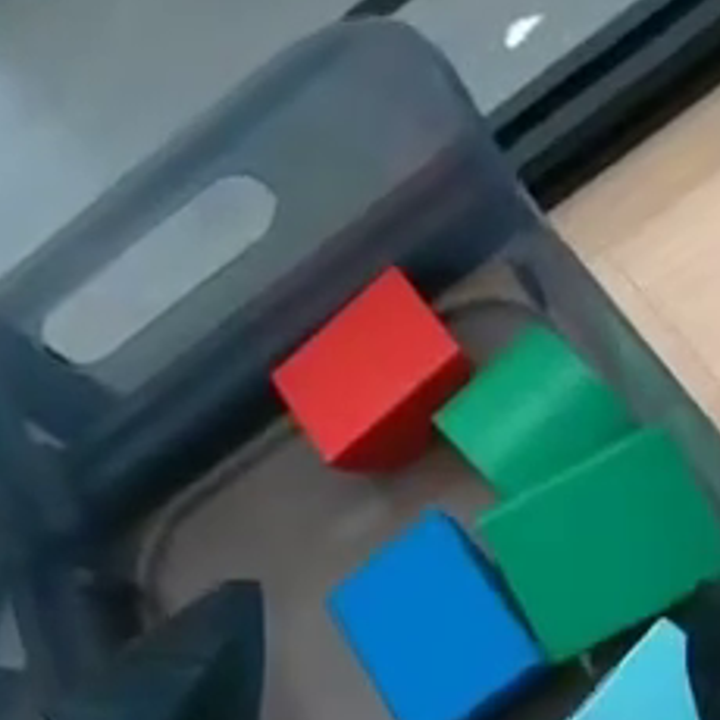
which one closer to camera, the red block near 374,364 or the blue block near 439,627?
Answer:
the blue block
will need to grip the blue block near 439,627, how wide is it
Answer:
~3.2 cm
